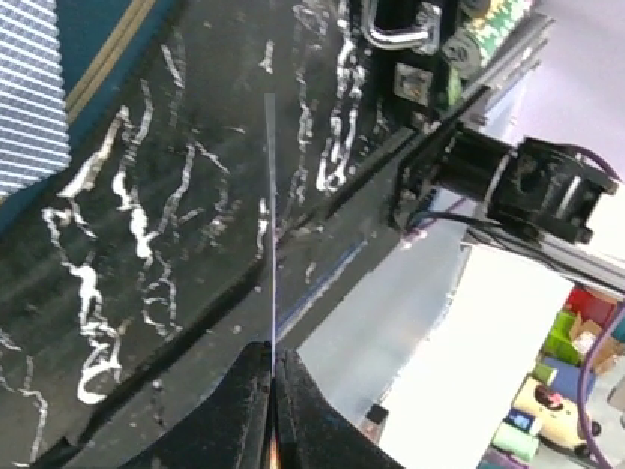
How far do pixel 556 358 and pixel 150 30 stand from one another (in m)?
3.108

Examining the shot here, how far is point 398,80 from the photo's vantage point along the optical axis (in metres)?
0.437

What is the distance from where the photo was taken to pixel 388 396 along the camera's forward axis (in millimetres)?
1046

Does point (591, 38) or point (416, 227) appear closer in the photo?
point (416, 227)

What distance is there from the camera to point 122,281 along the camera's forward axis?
11.37 inches

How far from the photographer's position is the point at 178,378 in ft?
1.267

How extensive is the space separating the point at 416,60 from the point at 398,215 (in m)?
0.210

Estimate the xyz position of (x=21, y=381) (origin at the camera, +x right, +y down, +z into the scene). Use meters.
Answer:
(-0.120, 0.060, 0.257)

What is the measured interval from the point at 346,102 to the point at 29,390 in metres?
0.254

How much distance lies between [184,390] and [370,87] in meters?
0.231

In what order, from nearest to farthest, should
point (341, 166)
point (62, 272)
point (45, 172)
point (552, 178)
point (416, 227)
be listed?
point (45, 172)
point (62, 272)
point (341, 166)
point (552, 178)
point (416, 227)

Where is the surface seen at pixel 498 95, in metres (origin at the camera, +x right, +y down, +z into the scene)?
(0.210, -0.157, 0.762)

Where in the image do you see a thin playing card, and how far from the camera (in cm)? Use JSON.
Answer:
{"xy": [274, 212], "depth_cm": 39.6}

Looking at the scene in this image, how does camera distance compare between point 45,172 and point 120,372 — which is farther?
point 120,372

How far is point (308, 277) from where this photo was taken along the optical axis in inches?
19.59

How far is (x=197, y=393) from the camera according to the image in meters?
0.418

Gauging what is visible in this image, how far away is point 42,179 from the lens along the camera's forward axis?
0.217 m

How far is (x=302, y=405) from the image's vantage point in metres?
0.102
